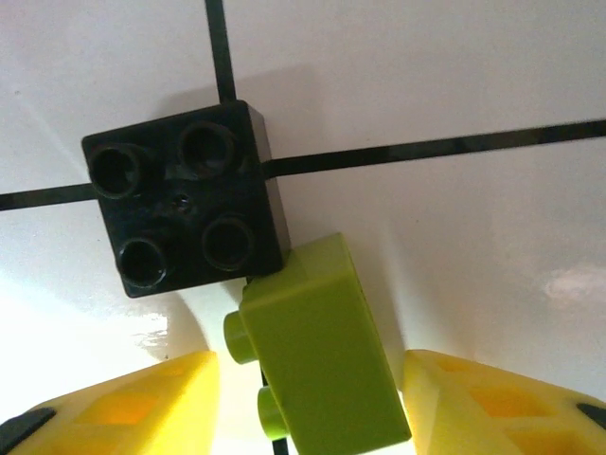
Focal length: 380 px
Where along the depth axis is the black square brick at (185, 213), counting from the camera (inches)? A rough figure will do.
Approximately 3in
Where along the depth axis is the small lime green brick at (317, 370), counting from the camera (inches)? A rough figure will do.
Approximately 3in
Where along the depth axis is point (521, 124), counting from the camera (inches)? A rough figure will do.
Approximately 3in
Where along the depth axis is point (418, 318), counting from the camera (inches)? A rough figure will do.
Approximately 3in
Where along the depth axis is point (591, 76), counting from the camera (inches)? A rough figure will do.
Approximately 3in
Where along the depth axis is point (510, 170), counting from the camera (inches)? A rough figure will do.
Approximately 3in
